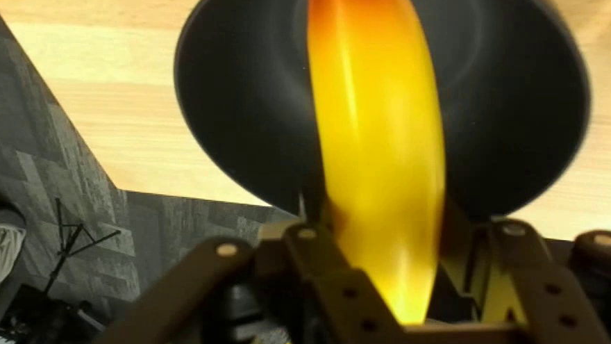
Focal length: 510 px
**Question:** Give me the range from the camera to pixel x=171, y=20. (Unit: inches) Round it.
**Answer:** About 11 inches

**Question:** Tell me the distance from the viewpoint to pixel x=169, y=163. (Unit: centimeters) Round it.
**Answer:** About 37 centimeters

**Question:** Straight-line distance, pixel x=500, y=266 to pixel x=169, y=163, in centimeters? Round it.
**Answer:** About 30 centimeters

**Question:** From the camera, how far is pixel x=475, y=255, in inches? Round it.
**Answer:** About 5 inches

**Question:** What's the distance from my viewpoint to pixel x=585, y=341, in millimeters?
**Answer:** About 81 millimeters

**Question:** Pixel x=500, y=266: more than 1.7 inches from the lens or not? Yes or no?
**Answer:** Yes

